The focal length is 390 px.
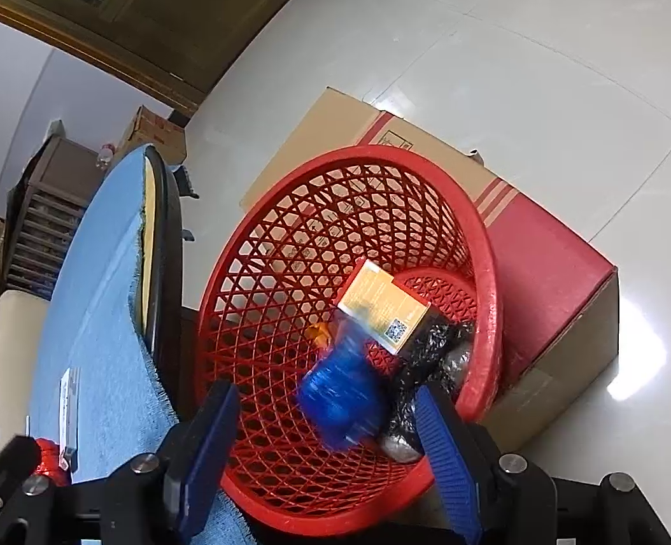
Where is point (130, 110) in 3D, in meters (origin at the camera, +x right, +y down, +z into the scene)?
(-1.386, -1.116, 2.244)

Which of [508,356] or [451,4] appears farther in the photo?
[451,4]

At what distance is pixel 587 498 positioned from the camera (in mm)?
65

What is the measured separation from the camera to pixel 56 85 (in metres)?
1.865

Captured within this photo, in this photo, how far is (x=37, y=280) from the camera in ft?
6.781

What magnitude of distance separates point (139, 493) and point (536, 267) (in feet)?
0.953

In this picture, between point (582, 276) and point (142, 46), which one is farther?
point (142, 46)

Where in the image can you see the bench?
(95, 281)

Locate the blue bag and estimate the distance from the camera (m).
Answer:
(340,398), 0.256 m

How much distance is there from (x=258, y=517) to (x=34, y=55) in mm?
2823

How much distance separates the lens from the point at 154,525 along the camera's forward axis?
2.35 inches

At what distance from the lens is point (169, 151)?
211.6 centimetres

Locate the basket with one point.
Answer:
(484, 268)

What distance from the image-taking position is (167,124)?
2.332 meters

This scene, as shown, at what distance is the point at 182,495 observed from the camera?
0.219 feet

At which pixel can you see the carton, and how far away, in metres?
(382,306), 0.288 metres

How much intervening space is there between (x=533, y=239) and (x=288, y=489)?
0.840ft

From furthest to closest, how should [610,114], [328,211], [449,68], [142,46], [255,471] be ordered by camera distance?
1. [142,46]
2. [449,68]
3. [610,114]
4. [328,211]
5. [255,471]

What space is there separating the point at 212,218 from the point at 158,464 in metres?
1.696

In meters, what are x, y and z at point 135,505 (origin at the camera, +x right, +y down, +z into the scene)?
(-0.039, 0.046, 0.060)

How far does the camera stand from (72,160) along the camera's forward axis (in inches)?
79.78

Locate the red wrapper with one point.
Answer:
[49,459]

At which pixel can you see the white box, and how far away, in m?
(70, 408), 0.355 m
